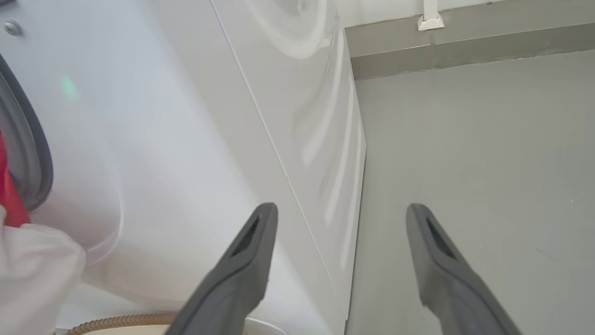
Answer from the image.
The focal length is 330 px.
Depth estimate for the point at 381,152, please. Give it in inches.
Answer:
Approximately 25.1 inches.
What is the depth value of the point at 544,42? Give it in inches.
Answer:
Approximately 26.0 inches.
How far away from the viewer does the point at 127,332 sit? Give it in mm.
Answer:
Approximately 402 millimeters.
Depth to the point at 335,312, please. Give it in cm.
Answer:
Approximately 38.1 centimeters.
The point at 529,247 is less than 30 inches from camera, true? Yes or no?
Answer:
Yes.
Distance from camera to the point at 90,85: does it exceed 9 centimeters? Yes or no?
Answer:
Yes.
